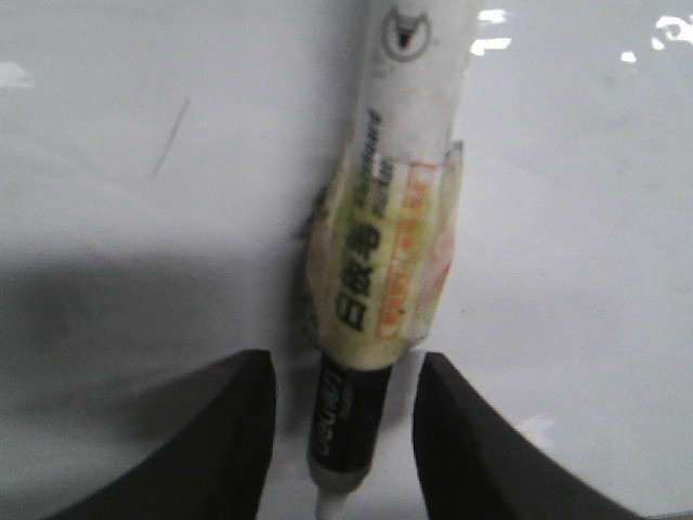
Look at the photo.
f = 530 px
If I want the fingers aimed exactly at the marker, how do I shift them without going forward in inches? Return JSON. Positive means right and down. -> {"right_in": 0.2, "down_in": -1.7}
